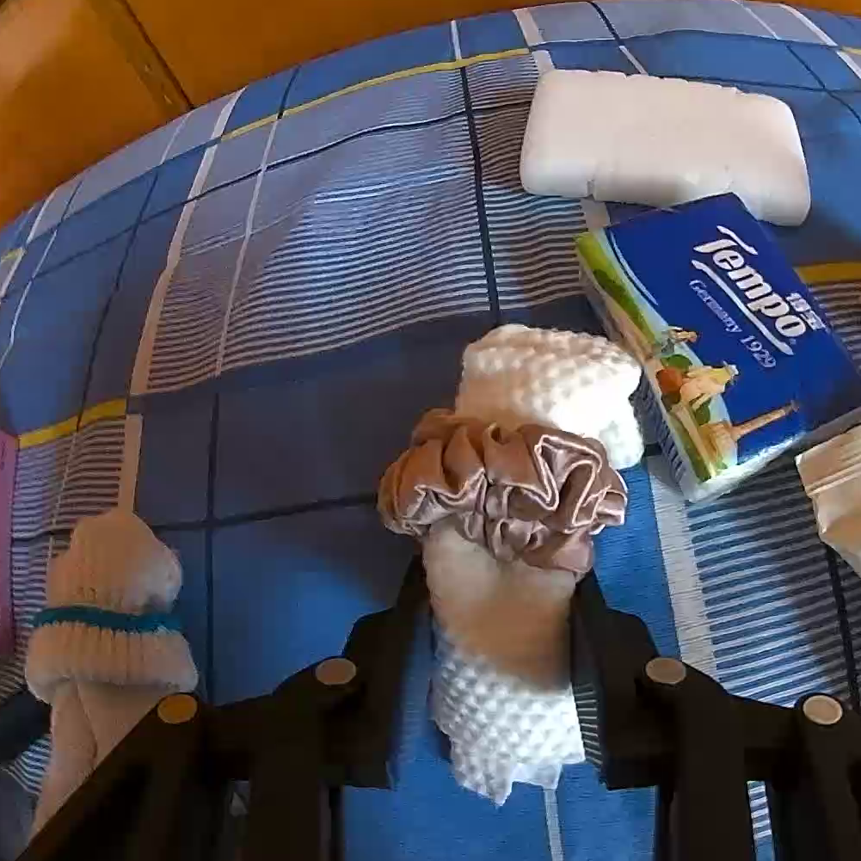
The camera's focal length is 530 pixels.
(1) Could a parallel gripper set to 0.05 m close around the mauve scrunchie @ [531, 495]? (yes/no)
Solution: Yes.
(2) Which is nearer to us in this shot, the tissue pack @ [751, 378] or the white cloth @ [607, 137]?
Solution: The tissue pack.
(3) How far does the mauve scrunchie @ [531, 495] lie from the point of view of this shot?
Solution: ~10.1 cm.
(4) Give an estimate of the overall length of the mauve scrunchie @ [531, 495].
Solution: ~4.9 cm.
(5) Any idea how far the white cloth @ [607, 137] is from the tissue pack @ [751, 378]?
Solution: ~9.5 cm.
